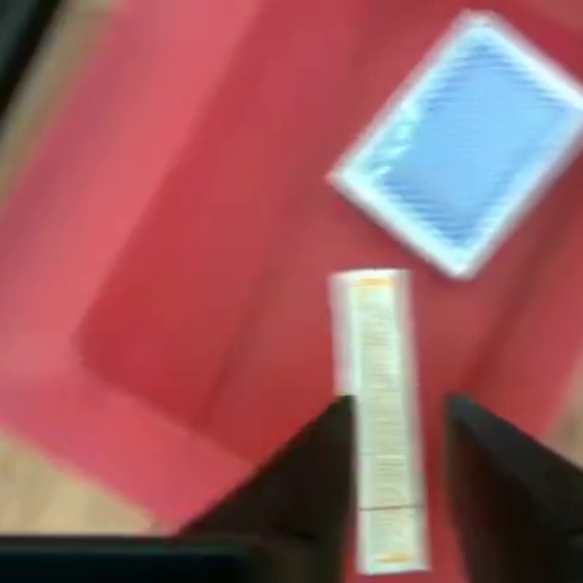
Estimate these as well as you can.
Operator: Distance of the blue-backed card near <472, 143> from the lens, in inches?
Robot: Depth: 8.7 in.
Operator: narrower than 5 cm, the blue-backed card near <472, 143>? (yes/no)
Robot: no
